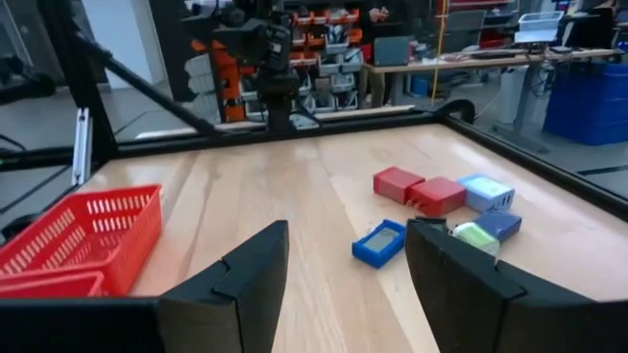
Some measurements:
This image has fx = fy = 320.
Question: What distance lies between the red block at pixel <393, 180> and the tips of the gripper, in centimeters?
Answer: 33.2

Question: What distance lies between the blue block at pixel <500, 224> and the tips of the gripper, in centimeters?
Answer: 30.0

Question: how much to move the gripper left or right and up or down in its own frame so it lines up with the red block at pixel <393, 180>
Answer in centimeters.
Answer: right: 9.4, down: 9.8

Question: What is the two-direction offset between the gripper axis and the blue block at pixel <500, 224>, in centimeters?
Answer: right: 18.8, down: 11.0

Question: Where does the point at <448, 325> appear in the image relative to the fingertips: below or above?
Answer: below

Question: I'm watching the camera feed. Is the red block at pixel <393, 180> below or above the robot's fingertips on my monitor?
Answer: above

